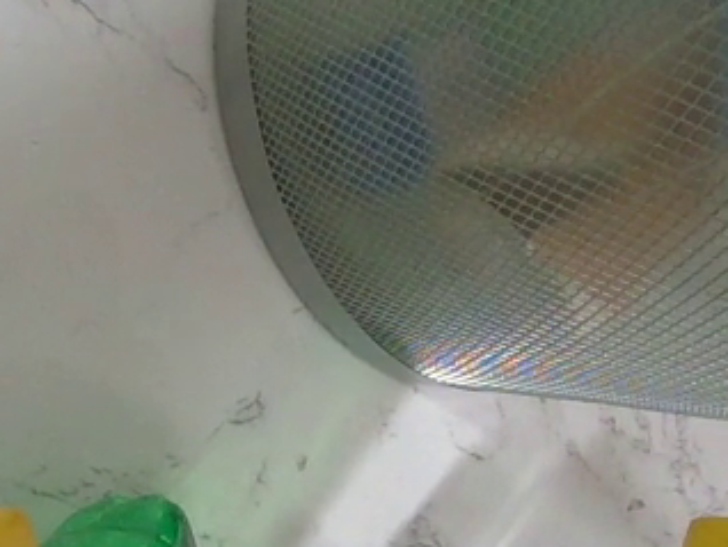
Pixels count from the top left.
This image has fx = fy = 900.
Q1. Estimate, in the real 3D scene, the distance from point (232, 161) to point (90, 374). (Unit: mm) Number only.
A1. 77

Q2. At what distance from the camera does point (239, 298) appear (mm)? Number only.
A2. 268

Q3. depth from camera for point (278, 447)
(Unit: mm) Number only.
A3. 274

